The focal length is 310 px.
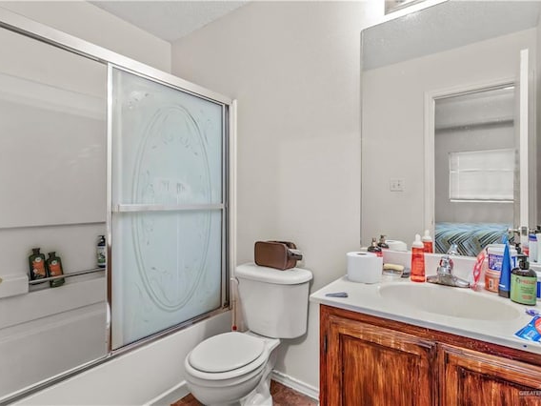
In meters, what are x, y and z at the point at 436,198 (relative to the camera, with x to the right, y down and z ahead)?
(0.76, -0.02, 1.42)

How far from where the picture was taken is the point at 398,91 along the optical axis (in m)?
1.52

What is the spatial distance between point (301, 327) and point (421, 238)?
2.65ft

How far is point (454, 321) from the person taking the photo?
0.94 metres

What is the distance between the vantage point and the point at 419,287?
1.29 metres

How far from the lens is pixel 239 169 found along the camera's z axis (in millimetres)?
2130

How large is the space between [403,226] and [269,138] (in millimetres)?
960

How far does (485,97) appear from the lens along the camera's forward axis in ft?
4.24

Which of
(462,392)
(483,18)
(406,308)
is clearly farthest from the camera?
(483,18)

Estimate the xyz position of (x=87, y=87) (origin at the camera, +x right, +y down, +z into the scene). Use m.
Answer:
(-1.23, -0.78, 2.07)

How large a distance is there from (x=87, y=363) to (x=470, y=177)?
194 centimetres

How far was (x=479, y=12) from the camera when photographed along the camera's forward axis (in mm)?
1314

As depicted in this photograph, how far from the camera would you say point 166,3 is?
2045 millimetres

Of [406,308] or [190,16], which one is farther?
[190,16]

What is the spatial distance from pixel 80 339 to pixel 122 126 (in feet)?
4.75

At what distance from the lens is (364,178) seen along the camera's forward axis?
1609 millimetres

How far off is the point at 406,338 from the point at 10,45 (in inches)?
95.2

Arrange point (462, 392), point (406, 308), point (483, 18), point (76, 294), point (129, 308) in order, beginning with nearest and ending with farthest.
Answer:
point (462, 392) < point (406, 308) < point (483, 18) < point (129, 308) < point (76, 294)

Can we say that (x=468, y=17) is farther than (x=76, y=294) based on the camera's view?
No

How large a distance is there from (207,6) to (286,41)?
2.15 ft

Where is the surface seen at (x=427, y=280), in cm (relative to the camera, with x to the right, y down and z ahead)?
(68, 34, 134)

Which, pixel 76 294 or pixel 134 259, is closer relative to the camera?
pixel 134 259

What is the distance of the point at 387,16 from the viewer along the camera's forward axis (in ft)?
5.05
